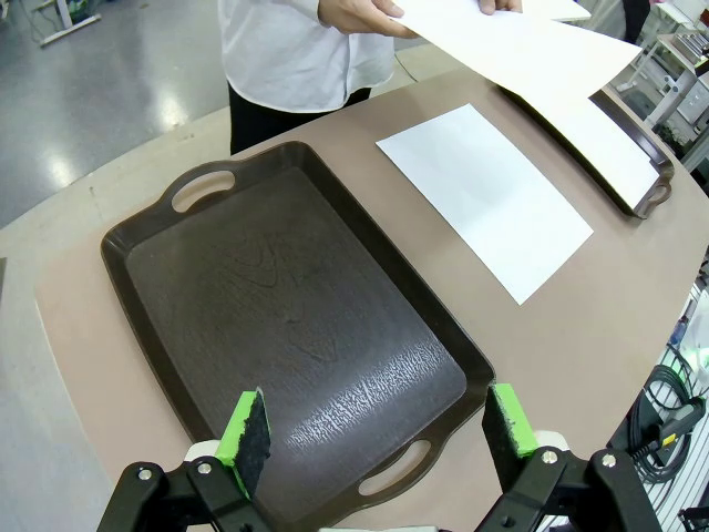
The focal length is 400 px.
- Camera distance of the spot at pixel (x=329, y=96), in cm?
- Approx. 62.7 centimetres
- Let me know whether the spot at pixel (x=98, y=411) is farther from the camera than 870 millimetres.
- No
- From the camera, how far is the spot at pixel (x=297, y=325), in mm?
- Approx. 416 millimetres
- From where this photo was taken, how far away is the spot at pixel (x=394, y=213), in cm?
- Approx. 50.1 centimetres
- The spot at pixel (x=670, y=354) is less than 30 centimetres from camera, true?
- No
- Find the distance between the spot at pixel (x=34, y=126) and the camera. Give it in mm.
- Approx. 1544 millimetres
